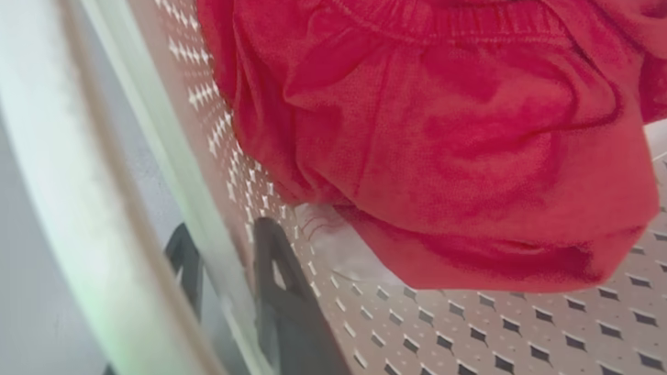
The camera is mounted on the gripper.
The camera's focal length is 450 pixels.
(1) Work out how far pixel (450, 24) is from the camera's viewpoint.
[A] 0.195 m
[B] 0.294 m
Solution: A
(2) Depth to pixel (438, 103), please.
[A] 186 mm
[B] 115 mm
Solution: A
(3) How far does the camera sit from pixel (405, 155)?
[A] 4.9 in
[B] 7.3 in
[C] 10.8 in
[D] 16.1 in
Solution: B
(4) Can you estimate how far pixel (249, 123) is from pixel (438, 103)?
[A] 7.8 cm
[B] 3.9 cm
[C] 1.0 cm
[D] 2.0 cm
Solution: A
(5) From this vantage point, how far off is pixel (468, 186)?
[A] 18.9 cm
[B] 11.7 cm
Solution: A
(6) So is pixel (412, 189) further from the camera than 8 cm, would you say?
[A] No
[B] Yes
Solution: B
